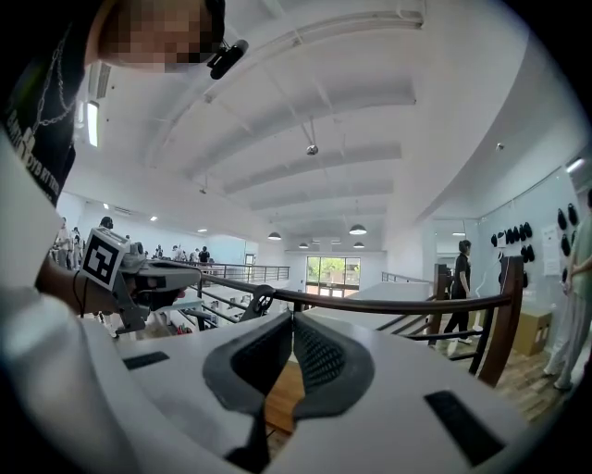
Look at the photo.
Estimate depth: point column 386, row 206.
Around 4.79 m.

At what distance from the camera does point column 264, row 133 appear?
Around 2.27 m.

What is the distance between the camera and point column 209, row 141?
Around 2.39 m.

Please verify whether the lens is less than 5 m from point column 360, row 238. True or false?
False.

What's the range from the camera to point column 329, row 205?
Around 5.09 m.

